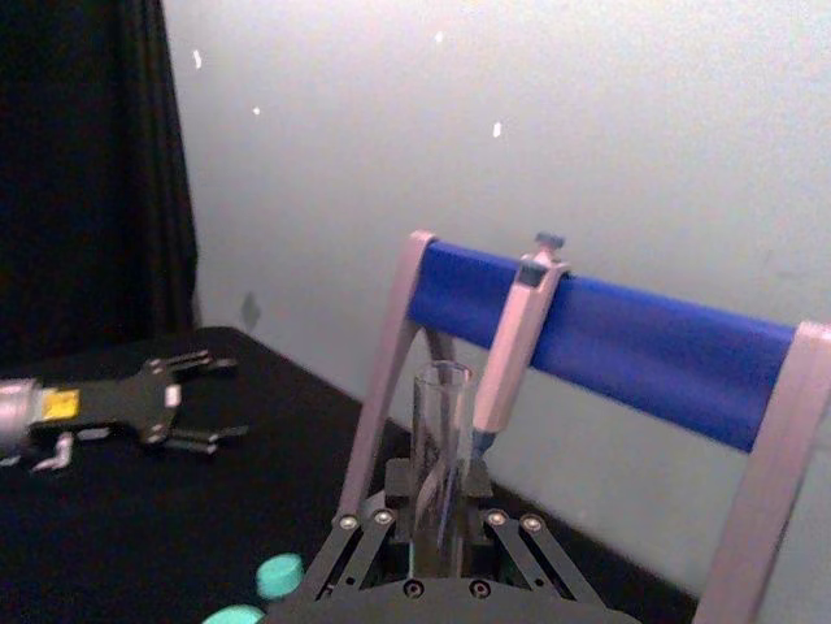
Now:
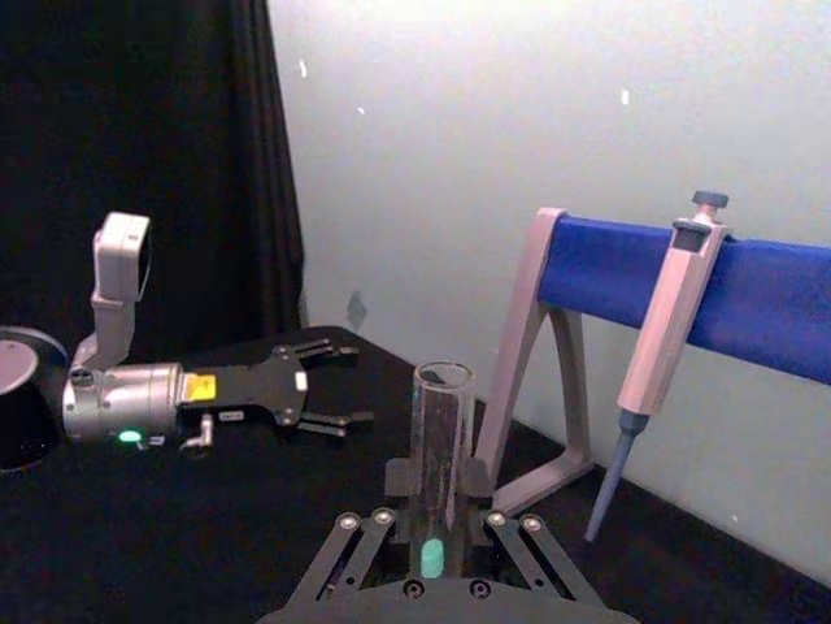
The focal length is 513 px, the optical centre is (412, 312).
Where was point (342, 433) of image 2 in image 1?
[211, 450]
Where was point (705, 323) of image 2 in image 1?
[544, 350]
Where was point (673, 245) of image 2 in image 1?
[517, 279]
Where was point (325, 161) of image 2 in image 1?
[219, 158]
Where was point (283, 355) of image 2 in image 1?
[155, 369]
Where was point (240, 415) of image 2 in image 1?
[102, 433]
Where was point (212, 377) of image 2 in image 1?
[73, 394]
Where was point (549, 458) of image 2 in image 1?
hidden
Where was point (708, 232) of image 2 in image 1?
[545, 270]
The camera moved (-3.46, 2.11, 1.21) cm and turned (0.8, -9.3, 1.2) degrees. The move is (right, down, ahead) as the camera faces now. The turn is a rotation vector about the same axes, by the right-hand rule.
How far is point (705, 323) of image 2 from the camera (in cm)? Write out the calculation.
Same point in image 1: (544, 350)
Lens distortion: small
With the camera's turn undone = (544, 350) rotated by (-0.8, 9.3, -1.2) degrees = (639, 356)
Parallax in x = 639 - 705 = -66 px
Pixels from centre = 639 - 412 = 227 px
Depth = (focal length · move right - pixels from centre · move ahead) / parallax = (513 · (-3.46) - 227 · 1.21) / (-66) = (-1774.98 - 274.67) / (-66) = -2049.65 / (-66) = 31.1 cm
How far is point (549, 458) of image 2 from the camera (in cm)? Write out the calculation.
Same point in image 1: hidden, so can't triangulate
Depth by eye ≈ 55.2 cm
